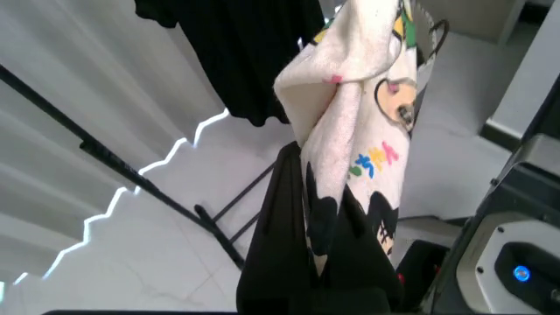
[request] Give me the depth of the point at (158, 195). Tell me briefly.
[reply] It's about 0.91 m away.
[request] If I'm looking through this camera, how far away is the point at (429, 171)? Tell me briefly.
[reply] About 1.19 m from the camera.
[request] Between the point at (507, 223) and the point at (450, 89), which is further from where the shot was taken? Tell me briefly.
[reply] I'd go with the point at (450, 89).
[request] What's the 3D distance the point at (429, 171) to the point at (49, 216)? Tell me briefly.
[reply] ~1.70 m
[request] the depth at the point at (49, 216)? Tell me briefly.
[reply] Roughly 1.29 m from the viewpoint.
[request] Tell me how far into the scene the point at (45, 220) sits, measured from the camera. Tell me briefly.
[reply] It's roughly 1.28 m from the lens.
